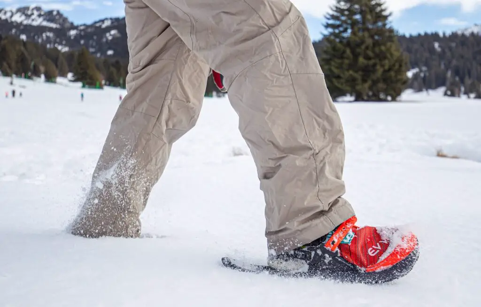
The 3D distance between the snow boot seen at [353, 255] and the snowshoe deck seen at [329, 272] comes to 6.2 cm.
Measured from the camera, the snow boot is 109.0 cm away.
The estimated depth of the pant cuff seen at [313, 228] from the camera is 108.4 cm.
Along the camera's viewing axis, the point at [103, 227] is 133.5 cm out.
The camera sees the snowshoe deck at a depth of 108.2 cm.
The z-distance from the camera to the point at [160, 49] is 136.0 cm.
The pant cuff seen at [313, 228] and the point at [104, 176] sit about 58.4 cm from each other.
